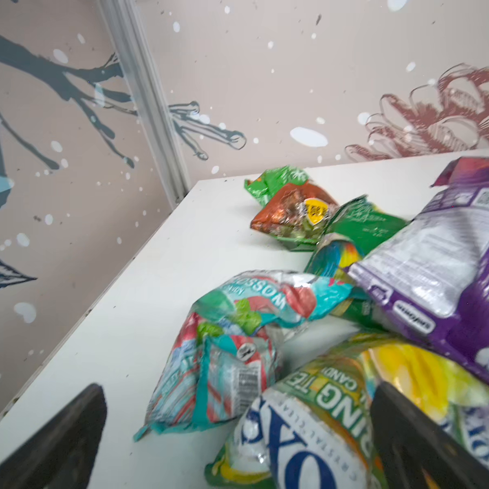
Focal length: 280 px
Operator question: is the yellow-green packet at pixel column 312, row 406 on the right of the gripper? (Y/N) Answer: Y
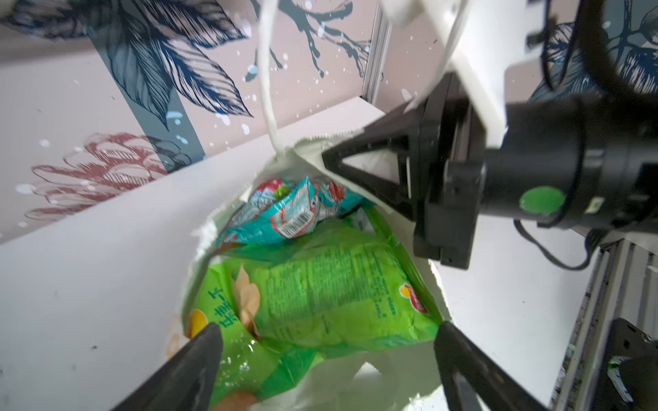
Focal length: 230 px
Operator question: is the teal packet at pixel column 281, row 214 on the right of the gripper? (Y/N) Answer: N
